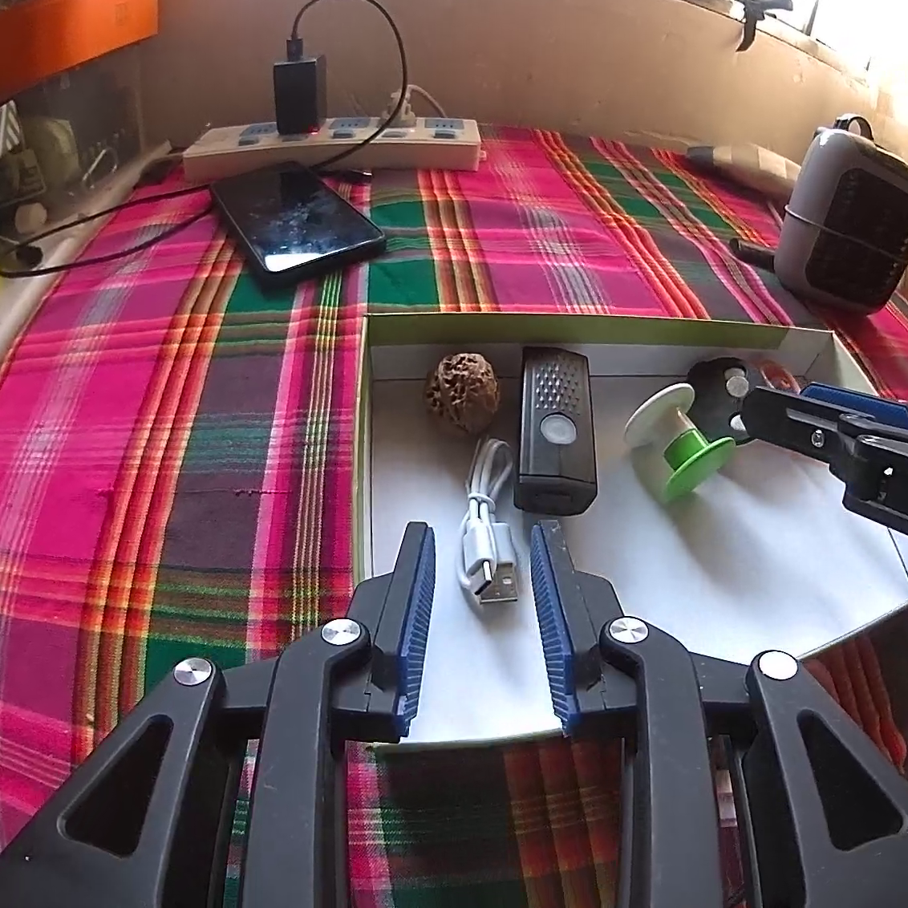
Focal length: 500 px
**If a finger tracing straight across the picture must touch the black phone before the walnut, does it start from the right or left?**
Left

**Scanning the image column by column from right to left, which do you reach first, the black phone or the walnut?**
The walnut

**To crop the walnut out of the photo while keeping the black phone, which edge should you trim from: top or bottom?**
Bottom

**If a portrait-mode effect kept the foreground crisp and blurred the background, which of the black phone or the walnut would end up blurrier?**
The black phone

